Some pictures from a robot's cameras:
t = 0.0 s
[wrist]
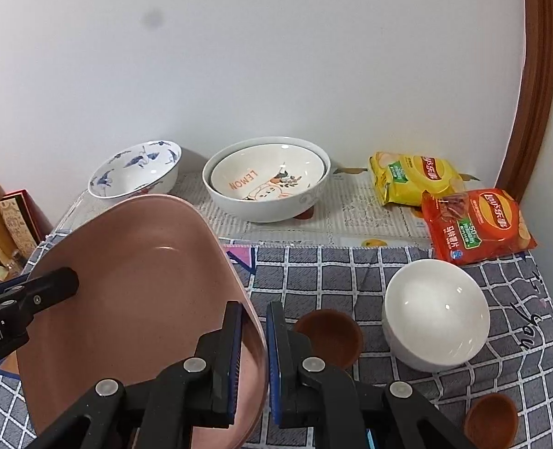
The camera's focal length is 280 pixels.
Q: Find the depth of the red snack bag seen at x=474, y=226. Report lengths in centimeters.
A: Roughly 31.9 cm.
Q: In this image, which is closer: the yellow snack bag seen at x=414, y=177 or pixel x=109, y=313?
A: Pixel x=109, y=313.
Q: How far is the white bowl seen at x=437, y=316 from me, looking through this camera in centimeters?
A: Roughly 26.7 cm.
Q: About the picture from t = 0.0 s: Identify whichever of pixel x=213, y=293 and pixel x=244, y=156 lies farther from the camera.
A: Pixel x=244, y=156.
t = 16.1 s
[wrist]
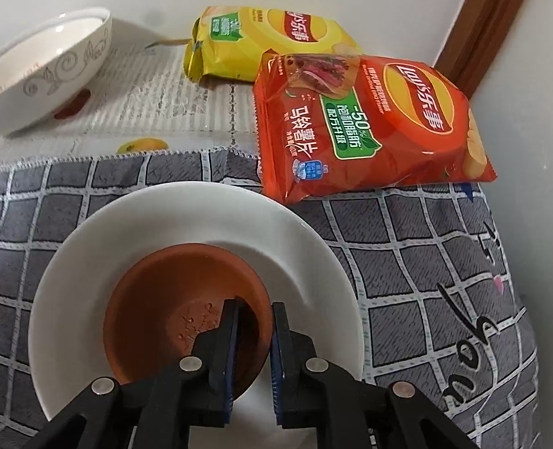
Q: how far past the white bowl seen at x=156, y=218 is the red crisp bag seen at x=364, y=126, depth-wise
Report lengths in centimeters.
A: Roughly 4.7 cm.
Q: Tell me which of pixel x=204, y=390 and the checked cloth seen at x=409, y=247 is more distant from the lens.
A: The checked cloth seen at x=409, y=247.
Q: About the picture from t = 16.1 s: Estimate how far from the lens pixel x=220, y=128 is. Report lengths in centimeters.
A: Roughly 21.0 cm.
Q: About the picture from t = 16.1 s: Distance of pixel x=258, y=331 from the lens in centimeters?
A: Roughly 10.3 cm.
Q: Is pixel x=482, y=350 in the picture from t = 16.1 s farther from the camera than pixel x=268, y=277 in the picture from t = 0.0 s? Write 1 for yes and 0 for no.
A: 0
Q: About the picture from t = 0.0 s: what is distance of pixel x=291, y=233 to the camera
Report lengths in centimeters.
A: Roughly 40.1 cm.
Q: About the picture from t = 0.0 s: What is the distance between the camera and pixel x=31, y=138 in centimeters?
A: Roughly 49.9 cm.
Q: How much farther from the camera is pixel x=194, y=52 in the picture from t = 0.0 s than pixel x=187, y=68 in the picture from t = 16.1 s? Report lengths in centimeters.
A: 20.6 cm.
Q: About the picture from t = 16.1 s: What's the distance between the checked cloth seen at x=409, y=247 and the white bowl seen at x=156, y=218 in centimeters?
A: Roughly 15.9 cm.
